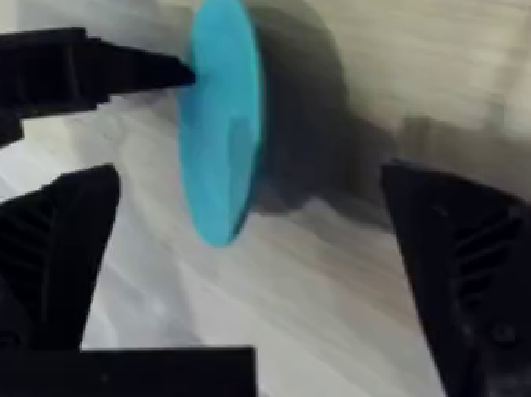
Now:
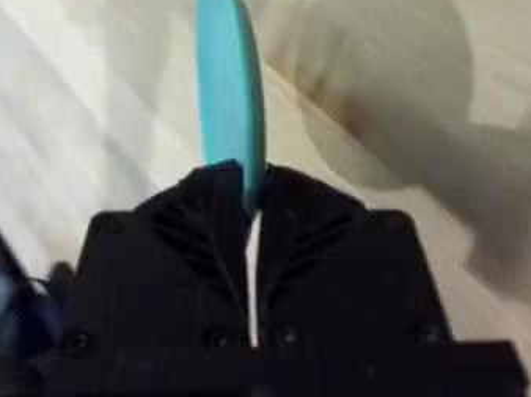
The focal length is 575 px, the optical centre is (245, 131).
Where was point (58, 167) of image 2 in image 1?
hidden
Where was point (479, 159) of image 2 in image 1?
out of view
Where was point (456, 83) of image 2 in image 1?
out of view
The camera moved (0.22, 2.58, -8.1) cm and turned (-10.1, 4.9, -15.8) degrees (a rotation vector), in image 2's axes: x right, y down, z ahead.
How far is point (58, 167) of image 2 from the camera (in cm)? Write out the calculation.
Same point in image 1: hidden, so can't triangulate
Depth by eye ≈ 52.2 cm
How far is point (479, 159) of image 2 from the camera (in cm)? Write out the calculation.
Same point in image 1: out of view, so can't triangulate
Depth by eye ≈ 26.6 cm
